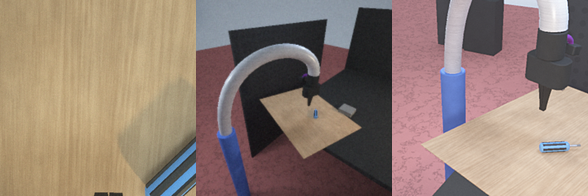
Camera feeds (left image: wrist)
Input: If you measured straight from the surface at (x=30, y=97) to the screwdriver located at (x=192, y=164) with a ruler, what would you get?
Output: Around 13.4 cm.
Input: Estimate how far from the lens the surface at (x=37, y=19) is.
Output: Around 21.6 cm.
Input: camera to the screwdriver located at (x=192, y=164) distance pls
Output: Around 20.0 cm.
Input: What is the depth value of the surface at (x=95, y=60)?
Output: Around 21.7 cm.
Input: What's the z-distance of the surface at (x=98, y=98) from the camera?
Output: Around 22.2 cm.
